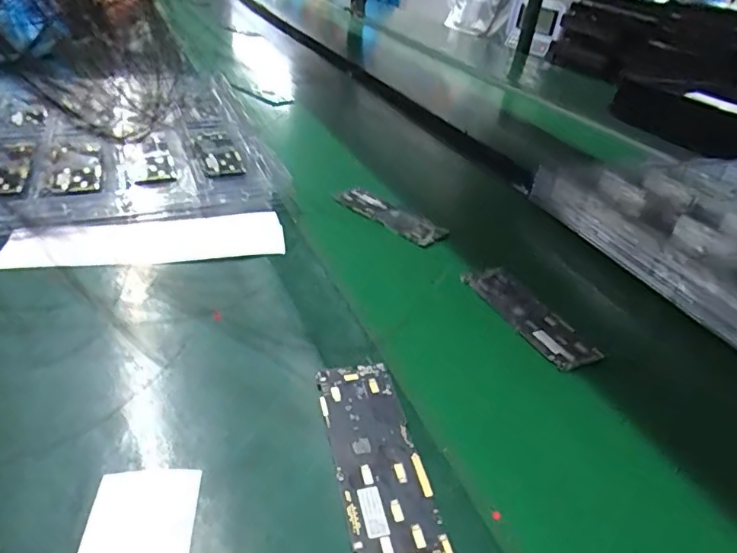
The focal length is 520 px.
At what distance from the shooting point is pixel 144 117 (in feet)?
1.95

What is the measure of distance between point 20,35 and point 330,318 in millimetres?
507

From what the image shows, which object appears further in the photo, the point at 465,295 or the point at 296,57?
the point at 296,57

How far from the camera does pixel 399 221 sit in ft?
1.76

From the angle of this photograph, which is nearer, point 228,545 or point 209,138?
point 228,545

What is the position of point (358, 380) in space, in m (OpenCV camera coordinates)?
(-0.006, 0.064, 0.319)

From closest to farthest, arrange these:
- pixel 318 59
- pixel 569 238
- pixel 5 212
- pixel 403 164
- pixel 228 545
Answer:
pixel 228 545
pixel 5 212
pixel 569 238
pixel 403 164
pixel 318 59

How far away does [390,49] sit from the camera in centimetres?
143.9

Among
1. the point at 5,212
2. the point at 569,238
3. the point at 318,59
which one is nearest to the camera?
the point at 5,212

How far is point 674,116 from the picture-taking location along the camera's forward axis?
3.157 feet

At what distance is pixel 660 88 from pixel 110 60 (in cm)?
88.6

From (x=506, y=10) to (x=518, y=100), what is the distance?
2.886ft

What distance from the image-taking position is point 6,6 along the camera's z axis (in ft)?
1.85

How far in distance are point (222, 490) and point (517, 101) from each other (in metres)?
1.02

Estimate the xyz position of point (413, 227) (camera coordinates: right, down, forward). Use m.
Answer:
(0.046, -0.050, 0.526)

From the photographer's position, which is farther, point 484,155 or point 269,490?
point 484,155

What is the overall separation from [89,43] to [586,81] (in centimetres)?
108.5

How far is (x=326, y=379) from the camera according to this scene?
320mm

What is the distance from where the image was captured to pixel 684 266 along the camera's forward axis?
442 mm

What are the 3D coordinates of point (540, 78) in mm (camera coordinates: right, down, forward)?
(501, -578, 1518)

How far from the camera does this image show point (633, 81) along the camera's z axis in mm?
1007

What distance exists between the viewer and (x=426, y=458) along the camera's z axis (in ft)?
0.91

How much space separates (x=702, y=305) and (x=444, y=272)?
20.8 cm
